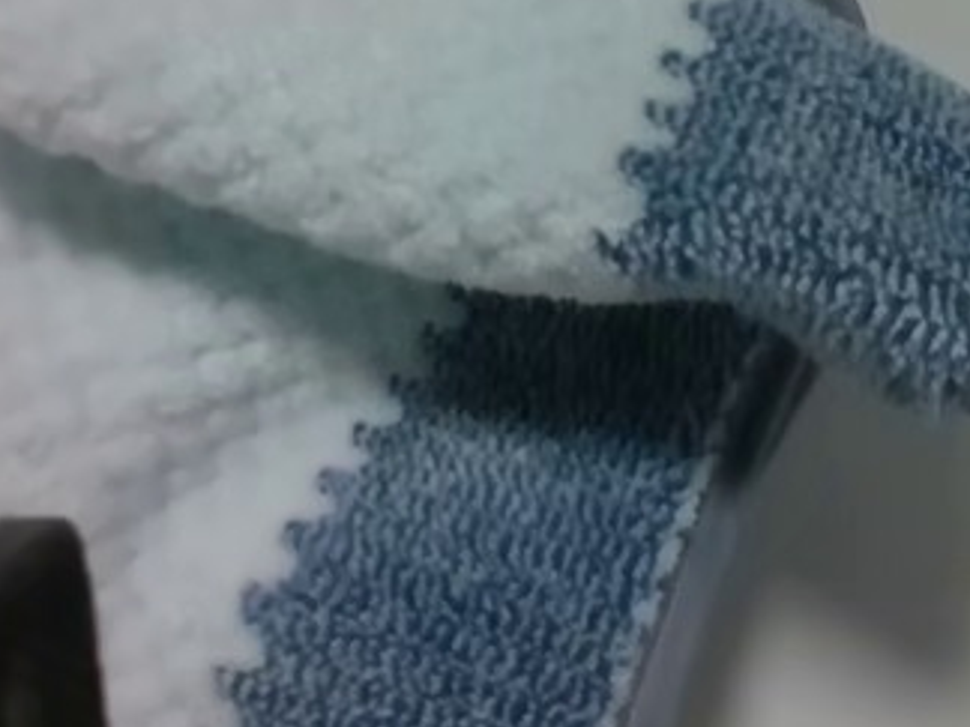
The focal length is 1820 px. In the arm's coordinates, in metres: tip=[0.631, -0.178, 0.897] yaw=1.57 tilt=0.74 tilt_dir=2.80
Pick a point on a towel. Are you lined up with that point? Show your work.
Towel: at (306, 201)
Going straight down, the gripper lands at: (457, 670)
Offset right in the picture ~ -0.023 m
Offset up in the picture ~ 0.051 m
Picture right, in the arm's axes = (cos(yaw), sin(yaw)) = (cos(1.57), sin(1.57)) = (0.001, 1.000)
Picture up, in the arm's axes = (-sin(yaw), cos(yaw)) = (-1.000, 0.001)
Move = offset right * picture right + offset up * picture up = -0.023 * (0.001, 1.000) + 0.051 * (-1.000, 0.001) = (-0.051, -0.023) m
New position = tip + move = (0.631, -0.178) + (-0.051, -0.023) = (0.580, -0.201) m
Length of the move = sqrt((-0.051)**2 + (-0.023)**2) = 0.056 m
Lined up (within 0.02 m)? 0.056 >= 0.02, so no
